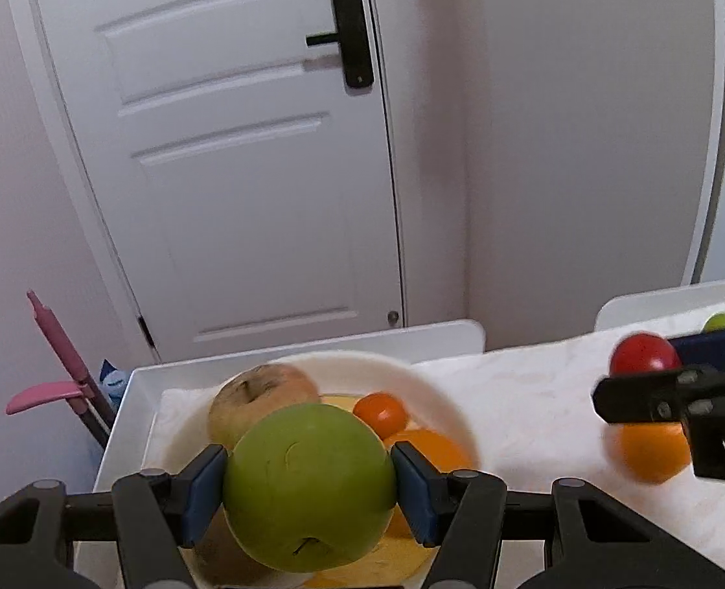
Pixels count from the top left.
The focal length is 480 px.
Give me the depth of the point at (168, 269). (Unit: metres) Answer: Its depth is about 1.231 m.
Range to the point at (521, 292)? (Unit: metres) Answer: About 0.987 m.
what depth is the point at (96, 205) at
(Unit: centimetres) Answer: It's about 109.8 cm away.
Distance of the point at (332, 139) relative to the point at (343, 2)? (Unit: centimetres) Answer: roughly 33.6 cm
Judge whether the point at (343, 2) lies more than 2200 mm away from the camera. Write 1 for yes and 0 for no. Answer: 0
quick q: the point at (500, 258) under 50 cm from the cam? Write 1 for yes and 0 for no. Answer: 0
